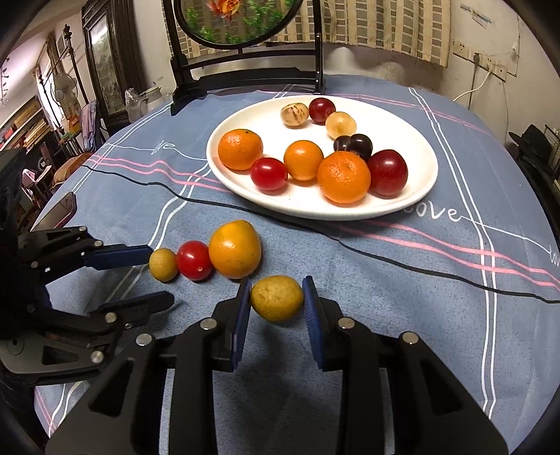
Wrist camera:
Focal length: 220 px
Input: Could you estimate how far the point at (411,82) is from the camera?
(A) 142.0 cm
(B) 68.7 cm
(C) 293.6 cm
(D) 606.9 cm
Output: B
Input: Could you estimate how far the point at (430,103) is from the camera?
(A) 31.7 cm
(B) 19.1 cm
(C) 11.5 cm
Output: A
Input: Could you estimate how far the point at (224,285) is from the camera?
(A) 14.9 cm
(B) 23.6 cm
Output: A
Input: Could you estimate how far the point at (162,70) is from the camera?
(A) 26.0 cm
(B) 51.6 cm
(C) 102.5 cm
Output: C
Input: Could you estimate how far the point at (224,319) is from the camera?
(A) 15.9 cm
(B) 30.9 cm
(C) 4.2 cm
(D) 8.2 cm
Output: D
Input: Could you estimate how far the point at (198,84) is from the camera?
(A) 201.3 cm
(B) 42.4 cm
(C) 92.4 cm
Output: B
